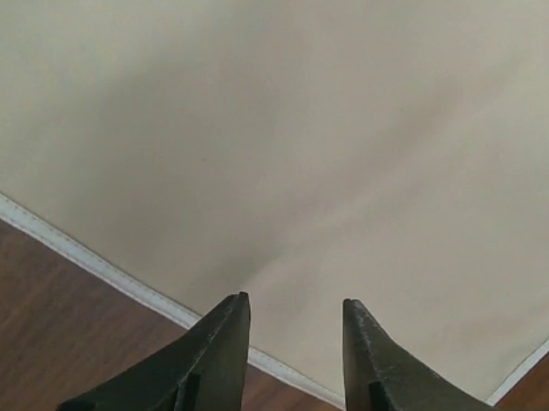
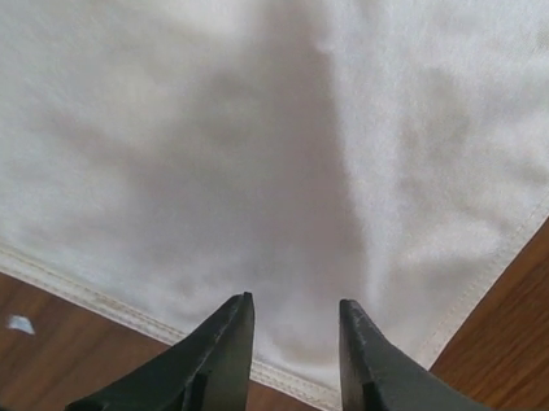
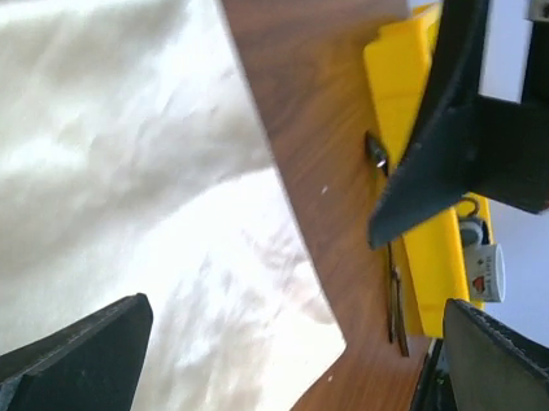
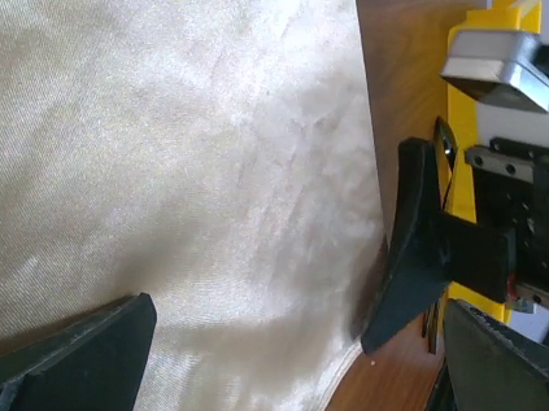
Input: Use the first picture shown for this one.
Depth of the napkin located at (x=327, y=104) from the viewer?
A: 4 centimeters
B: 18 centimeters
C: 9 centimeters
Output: B
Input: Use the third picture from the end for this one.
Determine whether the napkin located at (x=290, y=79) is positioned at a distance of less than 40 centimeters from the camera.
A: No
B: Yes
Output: B
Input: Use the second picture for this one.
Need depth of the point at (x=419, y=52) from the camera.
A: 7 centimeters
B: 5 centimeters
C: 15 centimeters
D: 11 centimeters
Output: C
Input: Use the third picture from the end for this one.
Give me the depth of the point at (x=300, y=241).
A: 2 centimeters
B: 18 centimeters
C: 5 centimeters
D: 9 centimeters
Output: B
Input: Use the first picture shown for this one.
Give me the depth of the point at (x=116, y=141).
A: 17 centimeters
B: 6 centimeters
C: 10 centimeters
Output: A
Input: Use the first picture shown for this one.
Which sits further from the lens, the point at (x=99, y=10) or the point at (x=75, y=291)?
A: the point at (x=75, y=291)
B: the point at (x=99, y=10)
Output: A
